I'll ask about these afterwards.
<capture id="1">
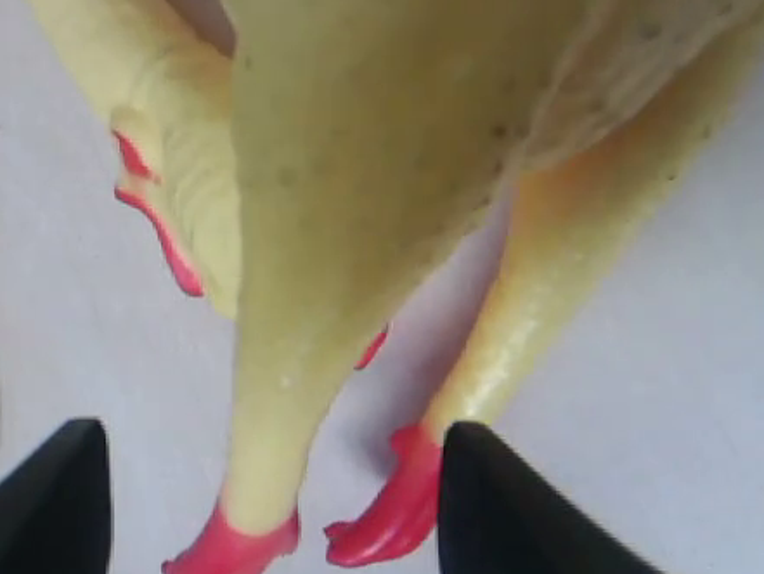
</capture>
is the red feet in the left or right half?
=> left
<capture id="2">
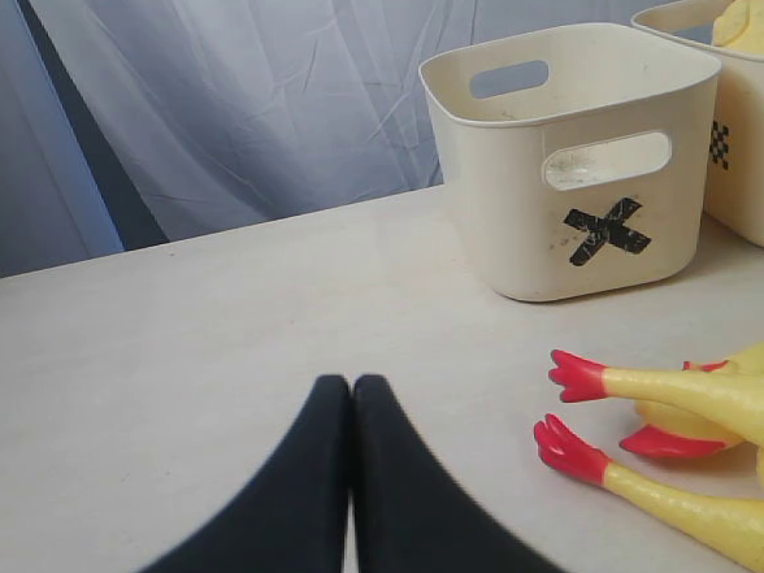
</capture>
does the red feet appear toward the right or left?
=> right
